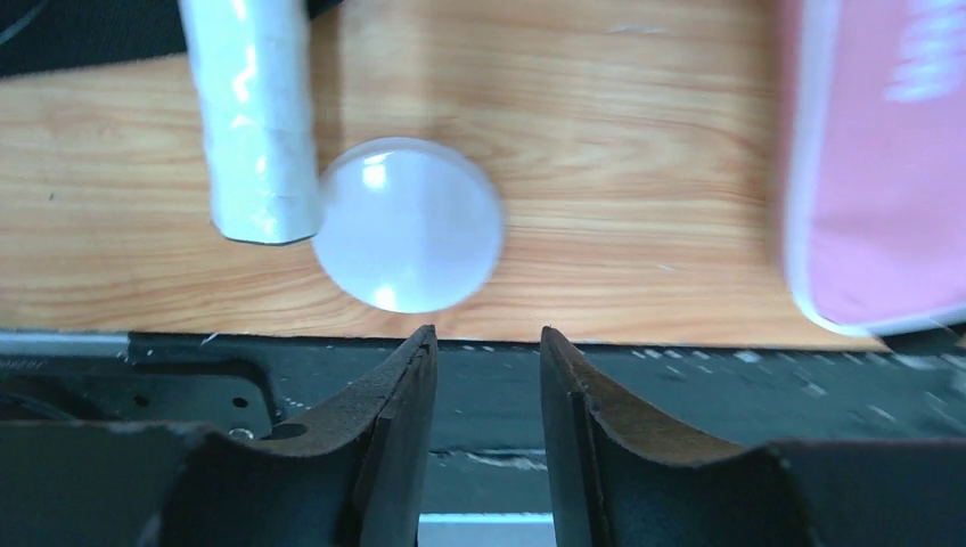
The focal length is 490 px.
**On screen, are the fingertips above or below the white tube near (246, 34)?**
In the photo, the fingertips are below the white tube near (246, 34).

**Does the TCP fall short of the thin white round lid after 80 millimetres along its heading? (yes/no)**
no

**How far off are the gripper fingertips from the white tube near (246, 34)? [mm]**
Close to 98 millimetres.

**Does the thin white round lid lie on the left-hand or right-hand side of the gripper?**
The thin white round lid? left.

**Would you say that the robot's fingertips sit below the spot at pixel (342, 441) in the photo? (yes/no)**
No.

